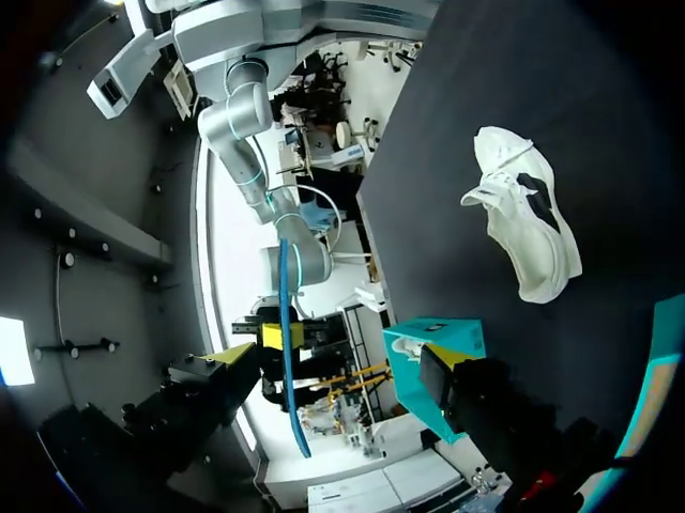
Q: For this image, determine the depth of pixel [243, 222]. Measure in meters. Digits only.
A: 3.383
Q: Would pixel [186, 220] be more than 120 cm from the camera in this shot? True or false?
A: True.
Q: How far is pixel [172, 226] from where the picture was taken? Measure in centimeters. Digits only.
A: 279.5
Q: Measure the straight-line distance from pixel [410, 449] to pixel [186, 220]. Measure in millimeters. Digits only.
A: 4723
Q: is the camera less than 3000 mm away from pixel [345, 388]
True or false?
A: True.
